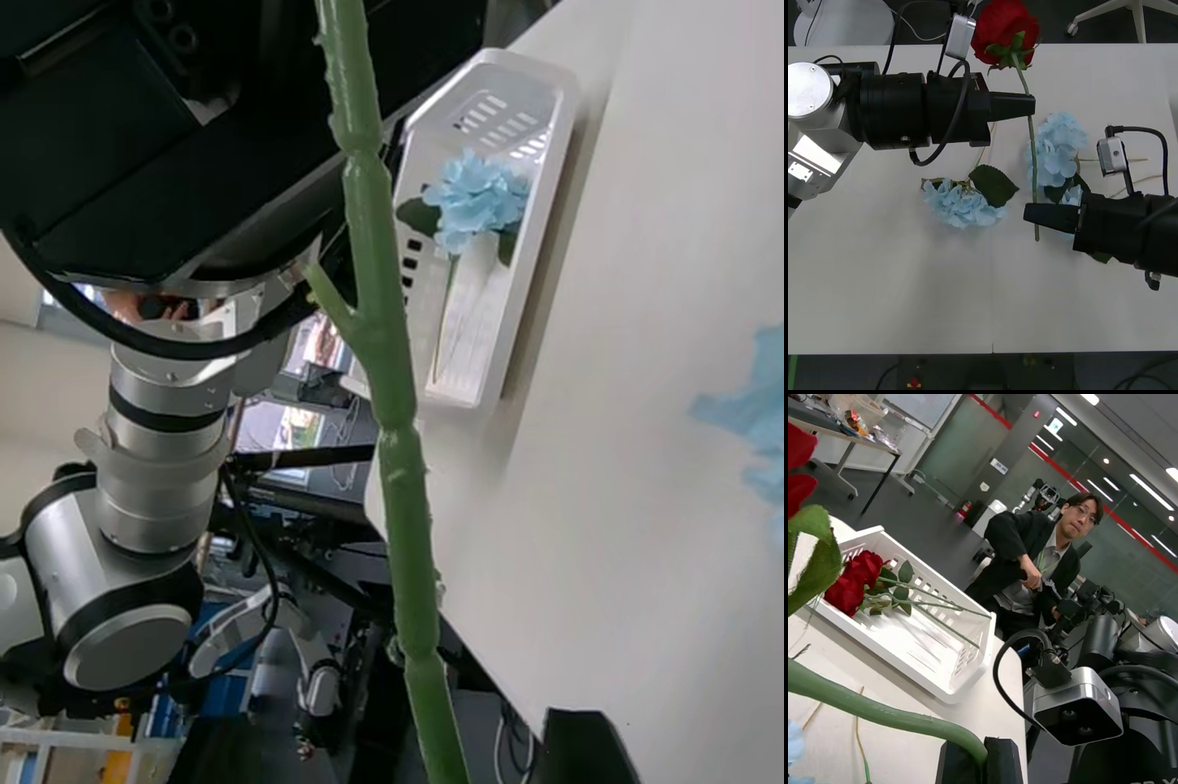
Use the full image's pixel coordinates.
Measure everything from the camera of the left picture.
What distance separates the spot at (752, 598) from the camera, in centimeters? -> Approx. 34.8 cm
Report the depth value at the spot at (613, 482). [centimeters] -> Approx. 48.4 cm
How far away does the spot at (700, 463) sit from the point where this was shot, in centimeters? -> Approx. 40.9 cm
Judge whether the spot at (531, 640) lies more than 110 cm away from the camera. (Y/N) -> N
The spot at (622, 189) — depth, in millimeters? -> Approx. 570 mm
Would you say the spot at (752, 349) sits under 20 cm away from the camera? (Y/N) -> N
